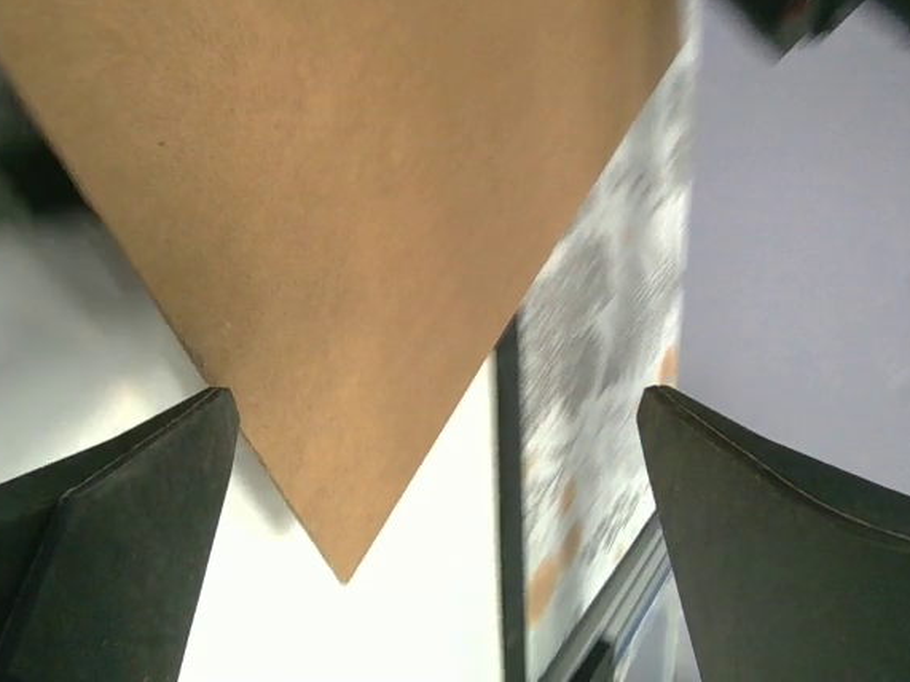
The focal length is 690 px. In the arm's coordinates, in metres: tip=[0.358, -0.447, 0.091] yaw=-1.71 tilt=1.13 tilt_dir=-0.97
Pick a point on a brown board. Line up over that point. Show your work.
Brown board: pixel (333, 93)
Spot straight below the gripper: (247, 349)
Error right in the image ≈ 0.037 m
Error up in the image ≈ 0.068 m
Image right, in the arm's axes = (cos(yaw), sin(yaw)) = (cos(-1.71), sin(-1.71)) = (-0.139, -0.990)
Image up, in the arm's axes = (-sin(yaw), cos(yaw)) = (0.990, -0.139)
Move = error right × image right + error up × image up = 0.037 × (-0.139, -0.990) + 0.068 × (0.990, -0.139) = (0.062, -0.046) m
Goal = tip + move = (0.358, -0.447) + (0.062, -0.046) = (0.420, -0.493) m
Length of the move = √(0.062² + (-0.046)²) = 0.077 m
Lined up before the move (within 0.02 m)? 0.077 ≥ 0.02, so no
